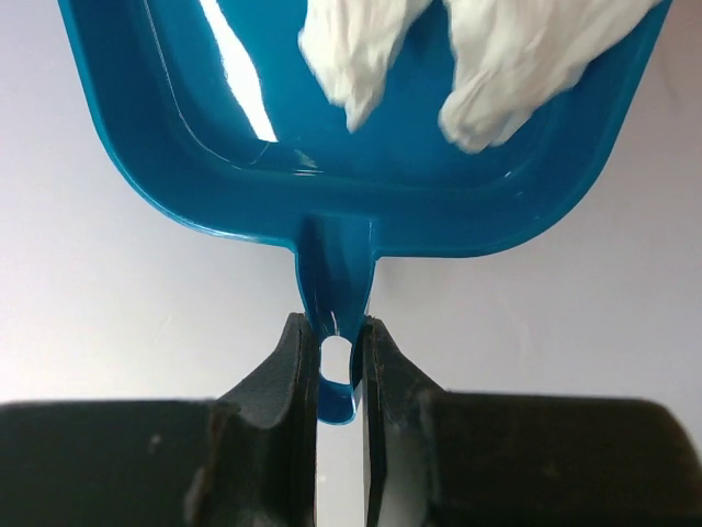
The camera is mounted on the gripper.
Q1. Could you estimate how far pixel (231, 373) is from the camera? No need to be exact.
A1. 0.26 metres

Q2. Could you estimate how far pixel (400, 160) is from the camera? No need to be exact.
A2. 0.11 metres

Q3. Could you estimate how far pixel (87, 195) is from the camera? No need to be exact.
A3. 0.21 metres

Q4. Could you estimate how far pixel (251, 123) is from the camera? No need to be exact.
A4. 0.11 metres

Q5. Could you estimate how far pixel (545, 112) is from the camera? No need to be exact.
A5. 0.10 metres

Q6. Could you estimate how far pixel (207, 295) is from the camera? No need to be exact.
A6. 0.24 metres

Q7. Give the 3D distance separating pixel (87, 195) and pixel (207, 295). No need to be exact.
A7. 0.08 metres

